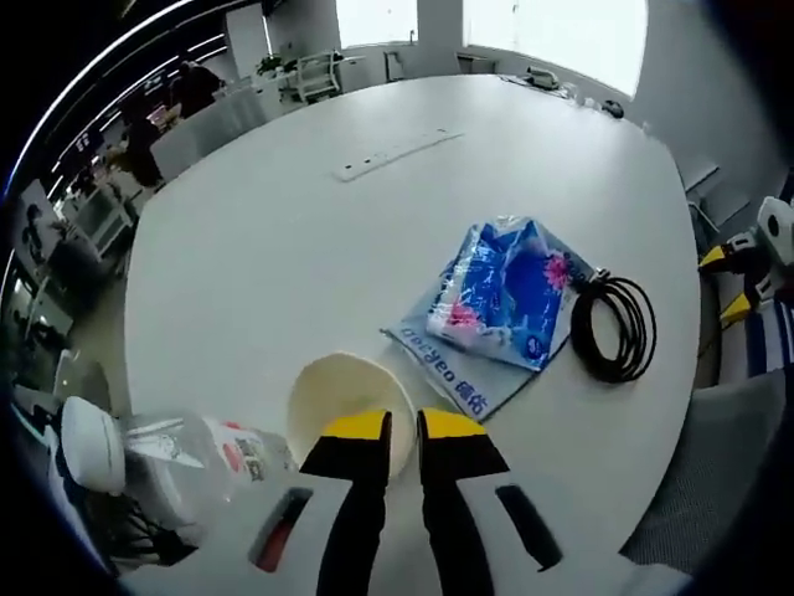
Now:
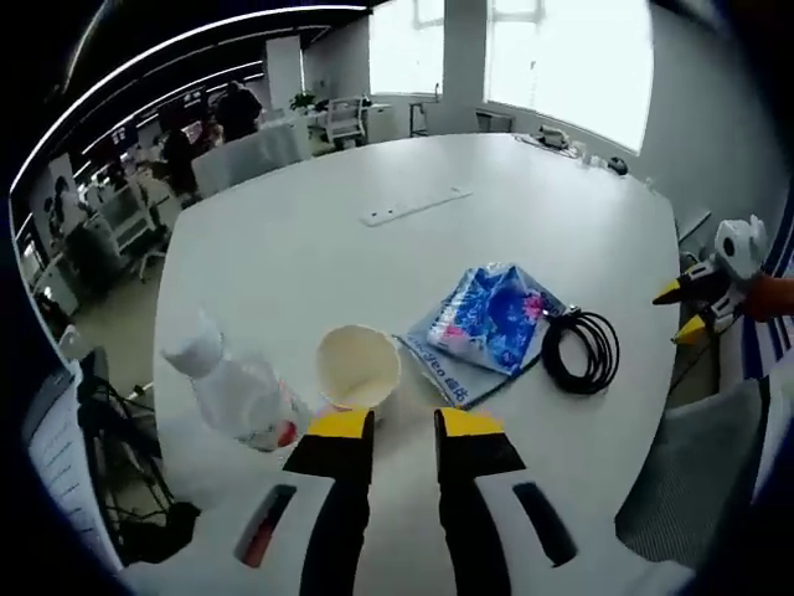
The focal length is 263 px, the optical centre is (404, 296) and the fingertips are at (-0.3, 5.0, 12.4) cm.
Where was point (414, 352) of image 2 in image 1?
[412, 351]
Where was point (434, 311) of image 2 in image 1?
[433, 287]
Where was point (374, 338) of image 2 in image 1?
[355, 364]
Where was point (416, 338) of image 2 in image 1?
[412, 328]
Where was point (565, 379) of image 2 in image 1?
[599, 365]
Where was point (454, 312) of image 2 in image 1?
[459, 286]
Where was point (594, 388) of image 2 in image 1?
[628, 372]
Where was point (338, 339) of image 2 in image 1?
[316, 370]
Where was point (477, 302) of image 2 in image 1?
[489, 271]
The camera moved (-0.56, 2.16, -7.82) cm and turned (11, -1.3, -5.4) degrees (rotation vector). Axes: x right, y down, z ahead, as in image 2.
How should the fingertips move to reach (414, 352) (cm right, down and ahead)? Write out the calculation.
Same point in image 1: (412, 351)
Lens distortion: small
Corrected for the turn = (412, 351) rotated by (-11, 1.3, 5.4) degrees = (411, 407)
Disparity in y = 407 - 352 = 55 px
Pixels from centre = 407 - 296 = 111 px
Depth = (focal length · move down - pixels from centre · move ahead) / disparity = (263 · 2.16 - 111 · (-7.82)) / 55 = (568.08 - (-868.02)) / 55 = 1436.1 / 55 = 26.1 cm
Right of the camera = (x - centre x) · depth / focal length = (414 - 404) · 26.1 / 263 = 1.0 cm
Down from the camera = (y - centre y) · depth / focal length = (352 - 296) · 26.1 / 263 = 5.6 cm
From the fingertips = (right, down, depth) - fingertips = (1.0, 5.6, 26.1) - (-0.3, 5.0, 12.4) = (1.3, 0.6, 13.7) cm
Between the fingers? no
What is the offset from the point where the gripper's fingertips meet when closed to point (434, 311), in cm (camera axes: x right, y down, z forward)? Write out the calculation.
Same point in image 1: (433, 287)
Lens distortion: small
Corrected for the turn = (433, 287) rotated by (-11, 1.3, 5.4) degrees = (438, 341)
Disparity in y = 341 - 311 = 30 px
Pixels from centre = 341 - 296 = 45 px
Depth = (focal length · move down - pixels from centre · move ahead) / disparity = (263 · 2.16 - 45 · (-7.82)) / 30 = (568.08 - (-351.9)) / 30 = 919.98 / 30 = 30.7 cm
Right of the camera = (x - centre x) · depth / focal length = (434 - 404) · 30.7 / 263 = 3.5 cm
Down from the camera = (y - centre y) · depth / focal length = (311 - 296) · 30.7 / 263 = 1.8 cm
From the fingertips = (right, down, depth) - fingertips = (3.5, 1.8, 30.7) - (-0.3, 5.0, 12.4) = (3.8, -3.2, 18.3) cm
Between the fingers? no
